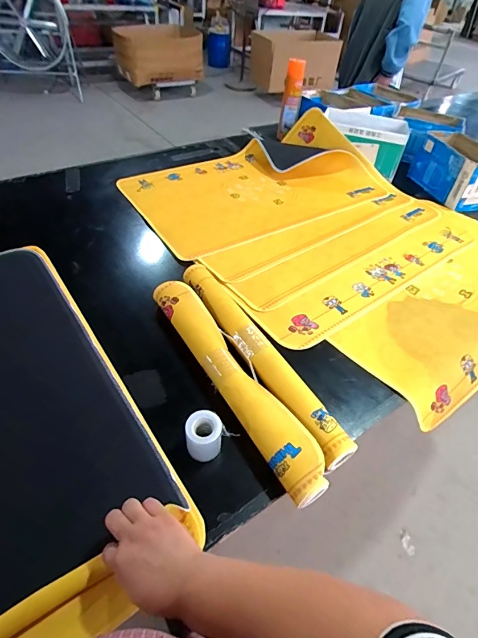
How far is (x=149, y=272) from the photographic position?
2.917ft

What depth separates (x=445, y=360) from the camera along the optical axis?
0.748m

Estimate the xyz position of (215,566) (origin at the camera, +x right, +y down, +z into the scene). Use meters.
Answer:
(-0.024, 0.252, 0.371)

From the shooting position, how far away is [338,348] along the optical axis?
2.482 feet

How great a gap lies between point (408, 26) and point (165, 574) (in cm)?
247.5

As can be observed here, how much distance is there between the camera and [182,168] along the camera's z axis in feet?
4.125

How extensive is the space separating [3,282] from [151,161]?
670 mm

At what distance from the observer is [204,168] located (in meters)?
1.253

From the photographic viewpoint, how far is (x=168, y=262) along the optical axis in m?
0.902

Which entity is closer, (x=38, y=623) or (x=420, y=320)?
(x=38, y=623)

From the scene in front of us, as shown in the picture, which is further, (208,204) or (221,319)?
(208,204)

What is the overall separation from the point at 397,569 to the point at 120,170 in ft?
5.484

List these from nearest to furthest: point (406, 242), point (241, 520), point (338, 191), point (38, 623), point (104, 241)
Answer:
point (38, 623) → point (241, 520) → point (104, 241) → point (406, 242) → point (338, 191)

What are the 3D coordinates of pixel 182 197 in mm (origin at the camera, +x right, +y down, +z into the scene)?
(-171, -370, 1114)

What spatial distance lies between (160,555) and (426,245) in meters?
1.008

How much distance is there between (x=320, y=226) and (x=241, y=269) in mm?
313

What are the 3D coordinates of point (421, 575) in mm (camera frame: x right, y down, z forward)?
(634, 890, 1267)

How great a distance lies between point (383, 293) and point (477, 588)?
112.1cm

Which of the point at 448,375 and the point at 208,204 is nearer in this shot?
the point at 448,375

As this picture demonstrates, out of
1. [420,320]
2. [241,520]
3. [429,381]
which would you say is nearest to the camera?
[241,520]

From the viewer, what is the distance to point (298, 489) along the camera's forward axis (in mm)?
513

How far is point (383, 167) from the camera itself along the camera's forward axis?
128.2 cm

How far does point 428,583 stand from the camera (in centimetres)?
124.9
